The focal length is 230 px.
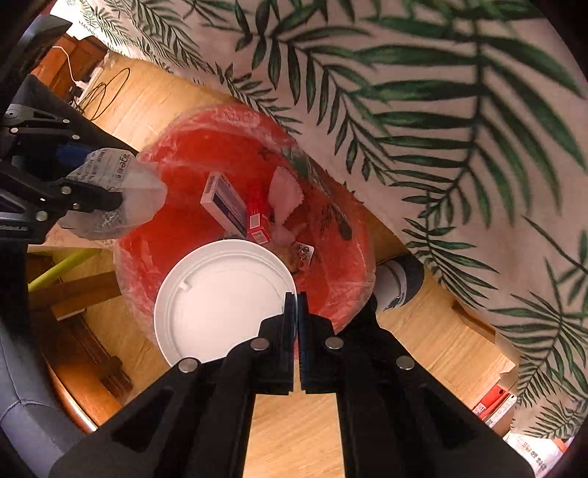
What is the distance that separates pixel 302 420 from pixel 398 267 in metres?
0.530

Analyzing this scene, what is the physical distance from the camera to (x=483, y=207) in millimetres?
64

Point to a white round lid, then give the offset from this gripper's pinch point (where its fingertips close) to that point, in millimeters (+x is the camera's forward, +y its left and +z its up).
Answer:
(221, 302), offset (5, 45, 1)

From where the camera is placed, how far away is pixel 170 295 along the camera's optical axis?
12.9 centimetres

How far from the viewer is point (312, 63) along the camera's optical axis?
0.079m

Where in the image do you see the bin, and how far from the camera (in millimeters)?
(176, 191), 287 millimeters

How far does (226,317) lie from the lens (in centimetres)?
13.1

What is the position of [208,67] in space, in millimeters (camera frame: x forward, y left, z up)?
(135, 67, 146)

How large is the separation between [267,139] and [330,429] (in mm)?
767

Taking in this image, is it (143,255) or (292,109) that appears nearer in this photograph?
(292,109)

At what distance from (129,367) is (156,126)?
0.853 m

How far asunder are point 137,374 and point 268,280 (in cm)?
85.8

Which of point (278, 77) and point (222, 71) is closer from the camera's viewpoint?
point (278, 77)

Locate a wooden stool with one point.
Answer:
(85, 287)

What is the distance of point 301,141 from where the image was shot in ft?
0.534

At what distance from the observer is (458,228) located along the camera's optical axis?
0.293 ft

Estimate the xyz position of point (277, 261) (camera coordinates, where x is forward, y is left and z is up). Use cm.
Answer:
(13.1, 0.8, -1.0)

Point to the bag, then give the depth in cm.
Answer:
[144,193], 13.9 cm

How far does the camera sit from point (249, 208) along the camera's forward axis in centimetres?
41.3

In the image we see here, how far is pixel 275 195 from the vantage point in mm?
395

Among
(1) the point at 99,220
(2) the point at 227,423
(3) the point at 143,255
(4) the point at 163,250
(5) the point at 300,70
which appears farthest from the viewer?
(4) the point at 163,250
